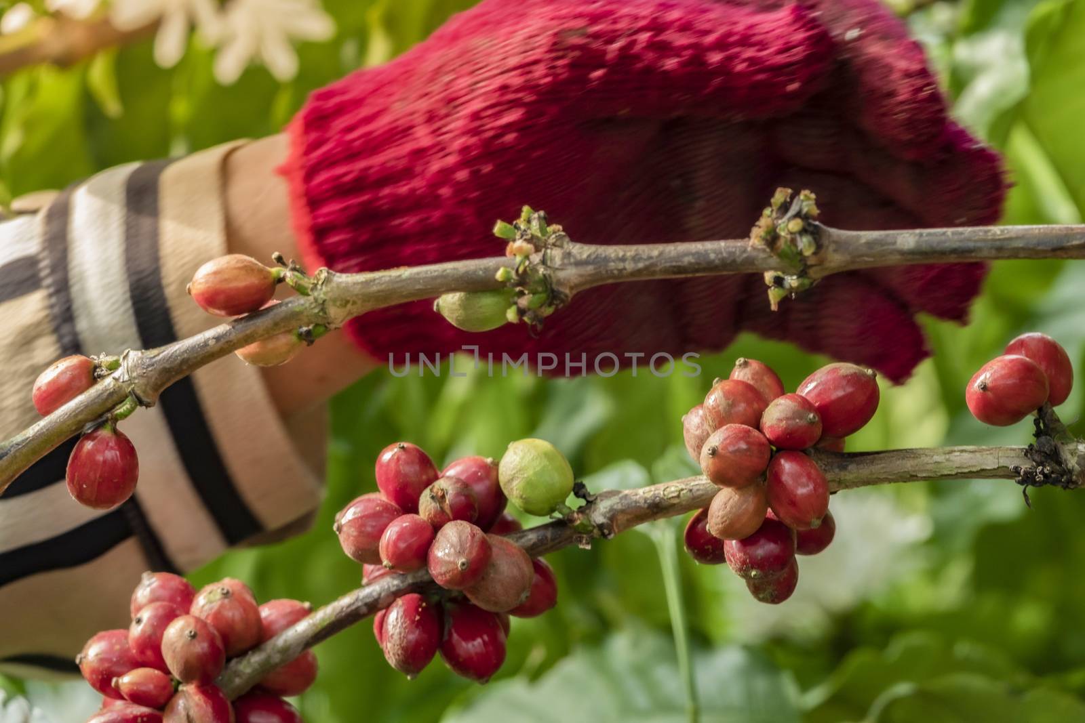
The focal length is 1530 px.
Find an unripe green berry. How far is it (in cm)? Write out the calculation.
Position in the image: (535, 476)
Edge pixels: (510, 444), (557, 507)
Apparent size = sqrt((557 - 510)**2 + (507 - 444)**2) = 79 px
True size ~ 1.6 cm
Depth = focal length * true size / apparent size = 1530 * 1.6 / 79 = 31.0 cm
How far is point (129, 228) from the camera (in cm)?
40.3
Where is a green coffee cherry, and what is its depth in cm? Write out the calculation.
Position in the image: (475, 309)
Edge pixels: (434, 310), (508, 307)
Apparent size = sqrt((508 - 434)**2 + (310 - 307)**2) = 74 px
True size ~ 1.5 cm
Depth = focal length * true size / apparent size = 1530 * 1.5 / 74 = 31.0 cm
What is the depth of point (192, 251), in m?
0.398
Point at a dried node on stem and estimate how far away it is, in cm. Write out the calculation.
Position in the image: (788, 242)
Edge pixels: (775, 310), (790, 189)
Apparent size = sqrt((790 - 775)**2 + (310 - 189)**2) = 122 px
True size ~ 2.4 cm
Depth = focal length * true size / apparent size = 1530 * 2.4 / 122 = 30.1 cm
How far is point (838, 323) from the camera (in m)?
0.410
